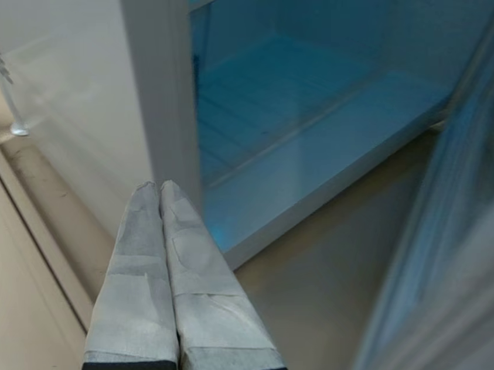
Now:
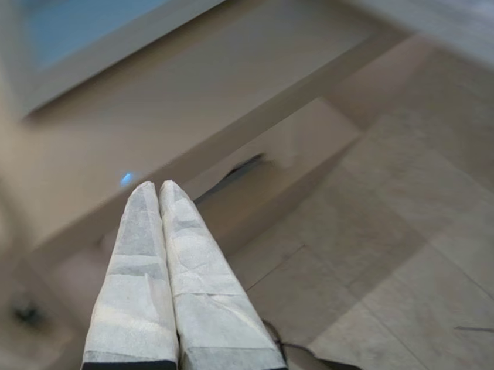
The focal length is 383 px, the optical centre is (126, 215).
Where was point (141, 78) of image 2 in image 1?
[303, 257]
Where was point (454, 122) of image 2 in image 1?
out of view
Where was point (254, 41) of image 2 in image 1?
[430, 206]
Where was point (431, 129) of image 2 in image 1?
out of view
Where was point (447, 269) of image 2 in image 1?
out of view
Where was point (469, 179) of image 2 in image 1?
out of view
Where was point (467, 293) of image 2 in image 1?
out of view
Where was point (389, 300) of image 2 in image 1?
out of view
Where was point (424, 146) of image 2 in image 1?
out of view
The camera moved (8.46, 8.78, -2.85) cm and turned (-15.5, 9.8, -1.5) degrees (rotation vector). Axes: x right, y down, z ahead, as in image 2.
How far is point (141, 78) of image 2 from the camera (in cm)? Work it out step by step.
Match in image 1: (303, 257)
Lens distortion: small
With the camera's turn undone = (303, 257) rotated by (15.5, -9.8, 1.5) degrees = (229, 157)
Disparity in x = 229 - 141 = 88 px
Pixels from centre = 229 - 126 = 103 px
Depth = (focal length * move right - pixels from centre * move ahead) / disparity = (383 * 8.46 - 103 * (-2.85)) / 88 = (3240.18 - (-293.55)) / 88 = 3533.73 / 88 = 40.2 cm
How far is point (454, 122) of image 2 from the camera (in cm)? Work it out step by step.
Match in image 1: out of view, so can't triangulate
Estimated depth: about 144.4 cm
